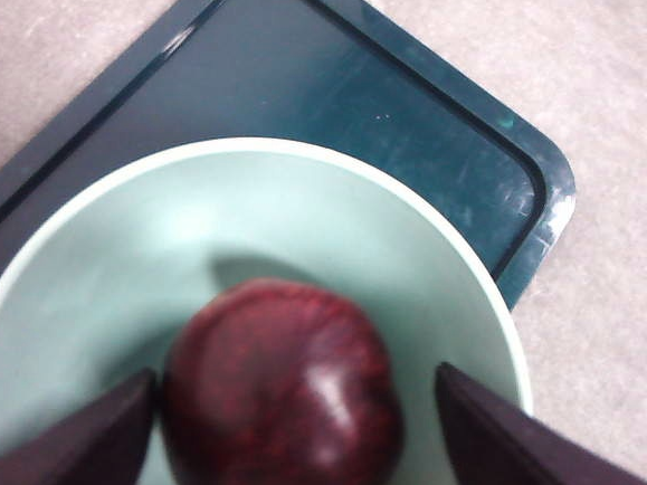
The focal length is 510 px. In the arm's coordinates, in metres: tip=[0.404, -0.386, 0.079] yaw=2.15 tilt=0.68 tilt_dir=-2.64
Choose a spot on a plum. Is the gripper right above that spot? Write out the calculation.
Plum: at (283, 402)
Where the gripper would land: (301, 379)
Offset right in the picture ≈ -0.005 m
Offset up in the picture ≈ -0.006 m
Picture right, in the arm's axes = (cos(yaw), sin(yaw)) = (cos(2.15), sin(2.15)) = (-0.547, 0.837)
Picture up, in the arm's axes = (-sin(yaw), cos(yaw)) = (-0.837, -0.547)
Move = offset right * picture right + offset up * picture up = -0.005 * (-0.547, 0.837) + (-0.006) * (-0.837, -0.547) = (0.008, -0.001) m
Target = tip + move = (0.404, -0.386) + (0.008, -0.001) = (0.412, -0.387) m
Distance to move = sqrt(0.008^2 + (-0.001)^2) = 0.008 m
Lined up (within 0.02 m)? 0.008 < 0.02, so yes
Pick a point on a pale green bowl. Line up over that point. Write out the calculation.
Pale green bowl: at (266, 211)
Where the gripper would land: (301, 379)
Offset right in the picture ≈ -0.010 m
Offset up in the picture ≈ 0.047 m
Picture right, in the arm's axes = (cos(yaw), sin(yaw)) = (cos(2.15), sin(2.15)) = (-0.547, 0.837)
Picture up, in the arm's axes = (-sin(yaw), cos(yaw)) = (-0.837, -0.547)
Move = offset right * picture right + offset up * picture up = -0.010 * (-0.547, 0.837) + 0.047 * (-0.837, -0.547) = (-0.034, -0.034) m
Target = tip + move = (0.404, -0.386) + (-0.034, -0.034) = (0.370, -0.420) m
Distance to move = sqrt((-0.034)^2 + (-0.034)^2) = 0.048 m
Lined up already (within 0.02 m)? 0.048 >= 0.02, so no
